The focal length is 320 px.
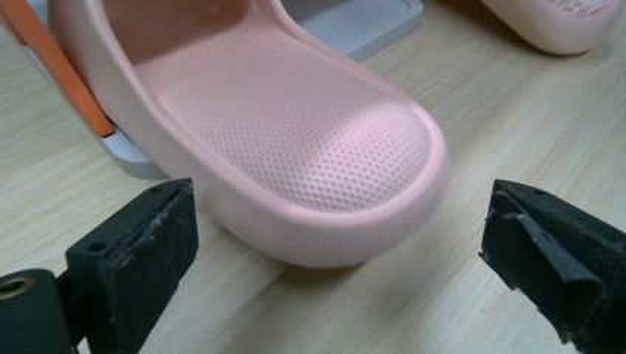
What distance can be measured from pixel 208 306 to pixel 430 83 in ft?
0.567

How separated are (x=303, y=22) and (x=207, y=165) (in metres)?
0.156

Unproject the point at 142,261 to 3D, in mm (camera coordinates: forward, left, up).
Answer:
(66, 35, -18)

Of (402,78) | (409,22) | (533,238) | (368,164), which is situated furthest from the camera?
(409,22)

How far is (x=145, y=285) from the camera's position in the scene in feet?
0.221

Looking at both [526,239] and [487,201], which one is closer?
[526,239]

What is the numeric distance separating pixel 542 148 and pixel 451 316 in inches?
4.28

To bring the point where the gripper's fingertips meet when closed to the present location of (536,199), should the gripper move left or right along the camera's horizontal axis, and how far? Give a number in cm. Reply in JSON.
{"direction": "right", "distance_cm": 4.4}

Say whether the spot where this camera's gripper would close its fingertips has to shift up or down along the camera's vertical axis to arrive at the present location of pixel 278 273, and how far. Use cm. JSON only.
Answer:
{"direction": "down", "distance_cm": 3.0}

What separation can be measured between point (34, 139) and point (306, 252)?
16.0cm

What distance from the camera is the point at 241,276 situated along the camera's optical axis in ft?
0.399

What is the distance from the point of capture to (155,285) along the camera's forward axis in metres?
0.072

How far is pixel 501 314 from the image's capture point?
115mm

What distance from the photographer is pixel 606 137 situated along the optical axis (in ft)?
0.562

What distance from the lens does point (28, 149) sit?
15.9cm

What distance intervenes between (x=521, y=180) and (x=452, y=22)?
0.507 ft

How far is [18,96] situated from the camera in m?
0.184

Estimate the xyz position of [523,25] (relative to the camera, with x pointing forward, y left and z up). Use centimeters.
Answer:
(21.7, -14.4, 10.4)

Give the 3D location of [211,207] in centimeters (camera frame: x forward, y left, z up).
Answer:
(11.6, 3.7, -1.1)

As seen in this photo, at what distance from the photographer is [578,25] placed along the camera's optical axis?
205mm

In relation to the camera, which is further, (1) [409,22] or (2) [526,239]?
(1) [409,22]

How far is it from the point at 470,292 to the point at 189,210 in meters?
0.104

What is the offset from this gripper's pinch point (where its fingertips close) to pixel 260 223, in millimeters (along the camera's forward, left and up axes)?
(-10, 27, -8)

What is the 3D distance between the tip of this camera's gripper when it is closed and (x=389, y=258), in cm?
3.5

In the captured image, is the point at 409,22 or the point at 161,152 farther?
the point at 409,22

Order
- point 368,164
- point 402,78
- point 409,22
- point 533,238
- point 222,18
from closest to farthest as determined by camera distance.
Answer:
point 533,238 → point 368,164 → point 222,18 → point 402,78 → point 409,22

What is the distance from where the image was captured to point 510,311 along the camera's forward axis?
0.115 meters
